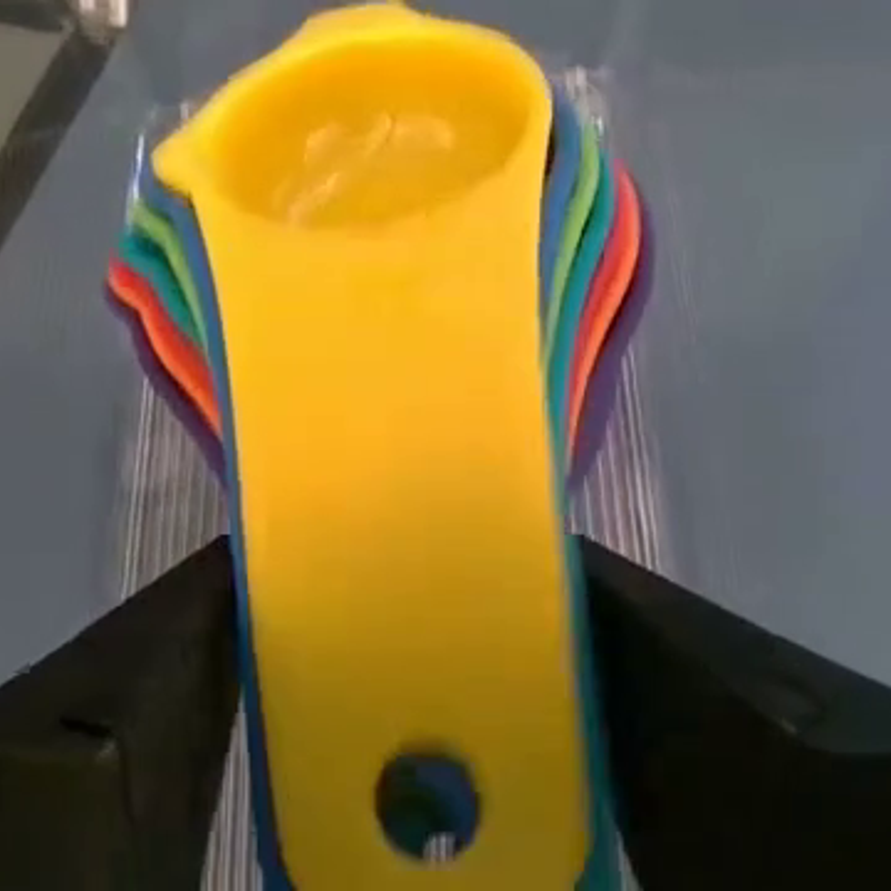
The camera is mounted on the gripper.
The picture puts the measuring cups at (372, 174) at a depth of ten centimetres.
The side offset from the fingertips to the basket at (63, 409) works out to eight centimetres left.
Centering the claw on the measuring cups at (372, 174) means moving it one centimetre left and five centimetres up.
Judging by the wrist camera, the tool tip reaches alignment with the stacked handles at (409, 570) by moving up.
